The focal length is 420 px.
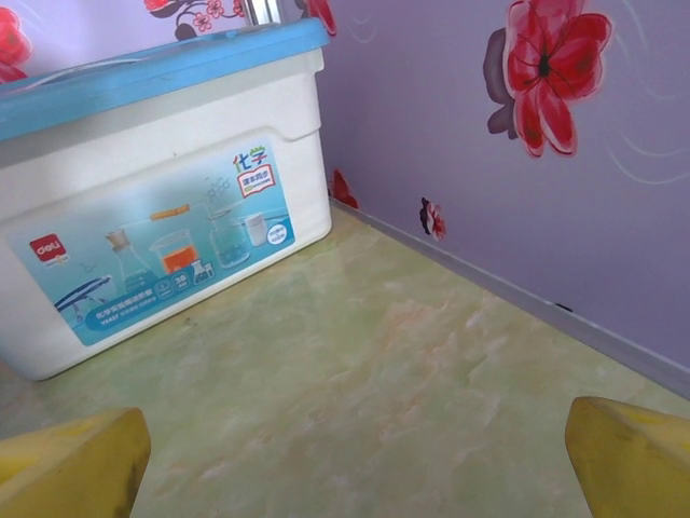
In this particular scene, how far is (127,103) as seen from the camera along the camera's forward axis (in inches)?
9.71

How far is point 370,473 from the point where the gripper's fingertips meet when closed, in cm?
13.0

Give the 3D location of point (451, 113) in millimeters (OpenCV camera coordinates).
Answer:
(86, -122, 350)

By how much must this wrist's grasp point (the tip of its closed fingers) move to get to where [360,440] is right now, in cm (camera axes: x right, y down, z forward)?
(0.5, 5.8, 12.7)

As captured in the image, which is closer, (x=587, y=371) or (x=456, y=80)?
(x=587, y=371)

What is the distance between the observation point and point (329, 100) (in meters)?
0.499

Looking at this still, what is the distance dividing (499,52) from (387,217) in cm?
24.2

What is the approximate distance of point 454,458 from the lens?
0.663 feet

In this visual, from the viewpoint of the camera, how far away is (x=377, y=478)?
0.658 feet

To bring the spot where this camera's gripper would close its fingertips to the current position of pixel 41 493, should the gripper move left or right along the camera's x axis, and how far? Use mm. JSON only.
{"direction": "left", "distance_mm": 49}

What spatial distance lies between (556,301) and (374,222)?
0.223 m

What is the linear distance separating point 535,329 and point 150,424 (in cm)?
24.4

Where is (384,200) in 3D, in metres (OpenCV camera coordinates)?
(0.043, -0.070, 0.495)

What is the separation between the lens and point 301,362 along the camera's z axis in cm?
27.5

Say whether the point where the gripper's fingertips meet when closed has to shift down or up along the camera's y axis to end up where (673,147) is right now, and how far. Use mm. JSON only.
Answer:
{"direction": "up", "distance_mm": 98}

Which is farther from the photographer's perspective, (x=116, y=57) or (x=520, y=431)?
(x=116, y=57)

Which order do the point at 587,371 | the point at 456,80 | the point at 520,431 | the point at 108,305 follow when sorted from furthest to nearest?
the point at 456,80, the point at 108,305, the point at 587,371, the point at 520,431

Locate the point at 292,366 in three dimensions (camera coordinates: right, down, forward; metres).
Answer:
(-0.036, 0.070, 0.274)

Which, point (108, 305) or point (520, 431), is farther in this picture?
point (108, 305)

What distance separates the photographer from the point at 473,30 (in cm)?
29.7

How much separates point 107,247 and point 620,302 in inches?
14.09

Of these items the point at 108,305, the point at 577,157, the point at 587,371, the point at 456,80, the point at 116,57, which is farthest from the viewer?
the point at 116,57

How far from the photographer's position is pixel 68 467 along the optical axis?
7.0 cm

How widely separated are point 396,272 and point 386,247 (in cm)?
4.0

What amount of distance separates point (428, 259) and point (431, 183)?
9.9cm

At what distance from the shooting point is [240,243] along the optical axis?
0.346 meters

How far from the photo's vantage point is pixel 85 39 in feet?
1.410
